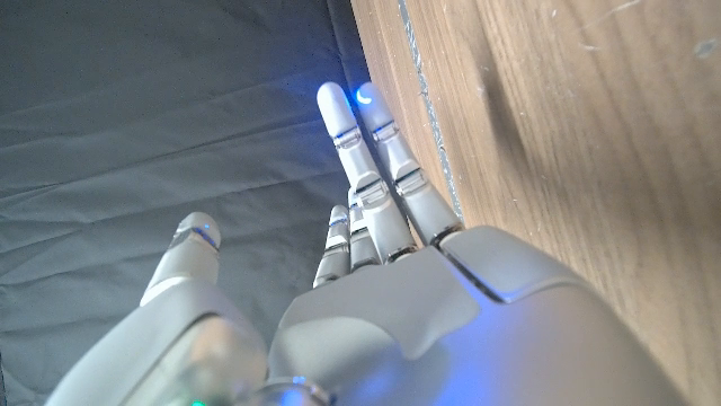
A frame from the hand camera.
Is it the case that the point at (475,143) lies farther from the camera than the black curtain at (134,134)?
1) No 2) Yes
1) No
Is it the case that the point at (287,218) lies farther from the camera than the point at (555,179)?
1) Yes 2) No
1) Yes
Is it the case that the point at (232,19) lies farther from the camera than the point at (450,21)?
1) Yes 2) No
1) Yes
Depth to the point at (313,277), please.
1) 0.176 m 2) 0.491 m 3) 0.106 m 4) 0.294 m
2) 0.491 m
Camera-to-point at (201,144) range?
1) 0.507 m 2) 0.792 m 3) 1.239 m
1) 0.507 m
